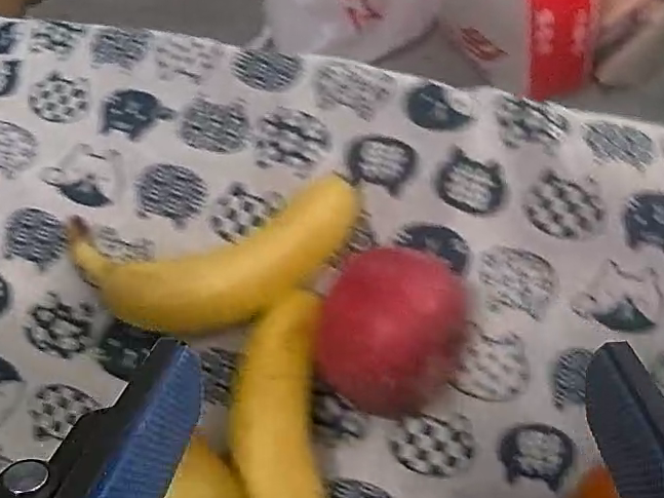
[request] What's the camera's distance to the red apple located at 395,312?
[reply] approx. 25.3 cm
[request] Width of the red apple located at 395,312 please.
[reply] approx. 6.1 cm
[request] How far is the red apple located at 395,312 from the banana located at 218,289?
[reply] approx. 9.2 cm
